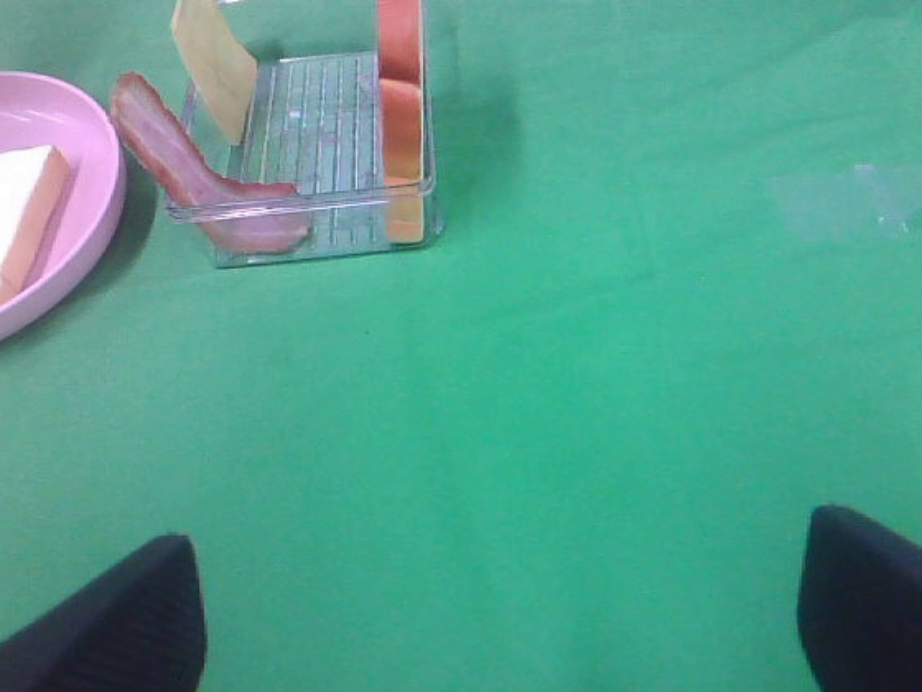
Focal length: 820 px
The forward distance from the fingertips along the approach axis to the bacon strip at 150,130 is 30.4 centimeters.
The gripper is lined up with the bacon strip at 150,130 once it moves 15.0 centimeters to the left and 3.6 centimeters up.
